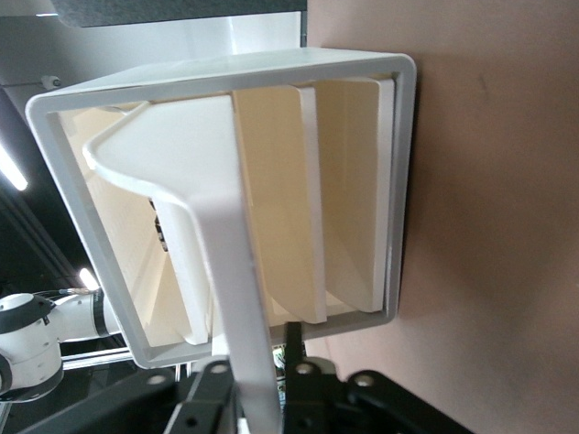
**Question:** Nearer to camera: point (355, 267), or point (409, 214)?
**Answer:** Point (409, 214).

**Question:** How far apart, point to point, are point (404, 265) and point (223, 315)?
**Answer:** 30.1 centimeters.

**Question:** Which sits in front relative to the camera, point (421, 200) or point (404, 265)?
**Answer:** Point (421, 200).

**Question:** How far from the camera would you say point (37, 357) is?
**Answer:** 51.4 centimeters.

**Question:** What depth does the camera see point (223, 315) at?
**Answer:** 9.8 centimeters.

